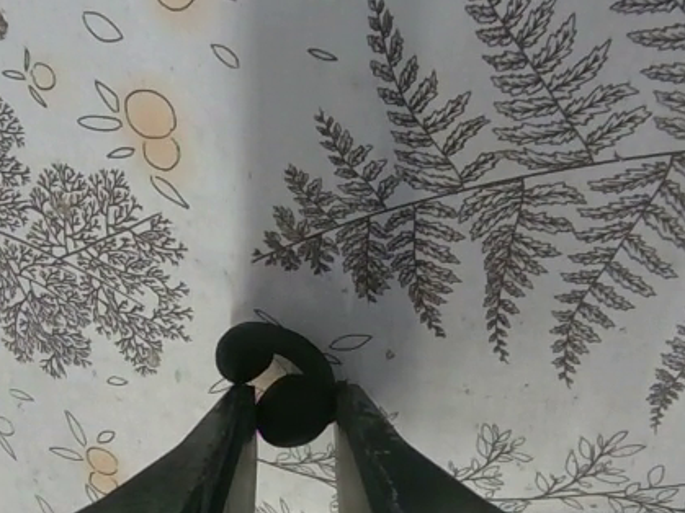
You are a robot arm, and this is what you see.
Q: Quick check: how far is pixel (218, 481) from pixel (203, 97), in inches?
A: about 3.0 inches
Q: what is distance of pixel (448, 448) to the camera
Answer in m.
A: about 0.149 metres
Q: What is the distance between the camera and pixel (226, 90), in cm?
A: about 13.3 centimetres
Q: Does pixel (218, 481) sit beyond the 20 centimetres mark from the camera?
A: no
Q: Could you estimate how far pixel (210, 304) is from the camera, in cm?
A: about 15.2 centimetres
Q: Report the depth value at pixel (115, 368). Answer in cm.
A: about 16.7 centimetres
